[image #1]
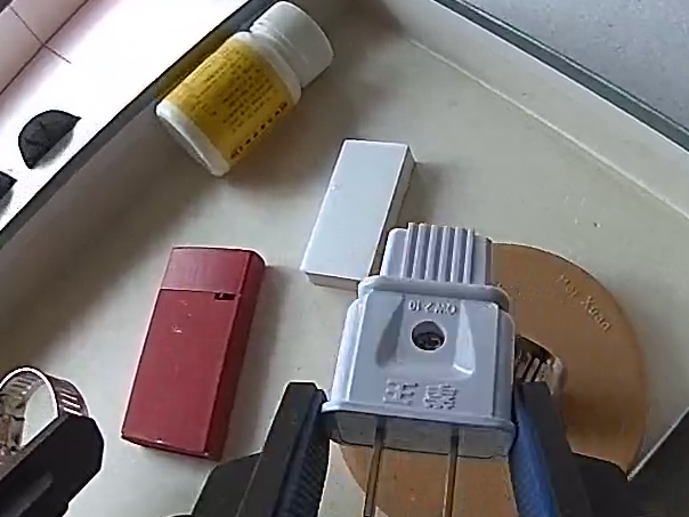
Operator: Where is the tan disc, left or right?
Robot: Right.
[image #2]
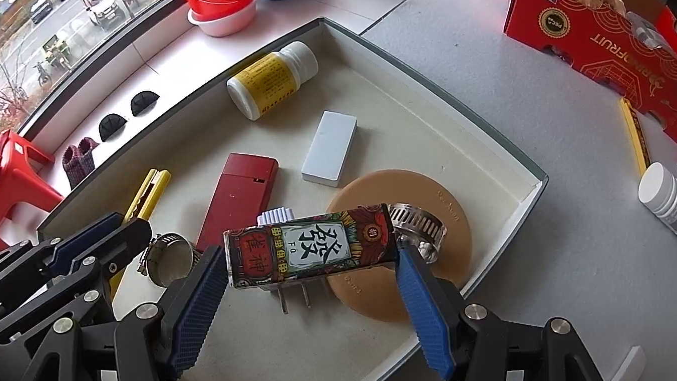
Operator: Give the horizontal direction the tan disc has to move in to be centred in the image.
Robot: Left.
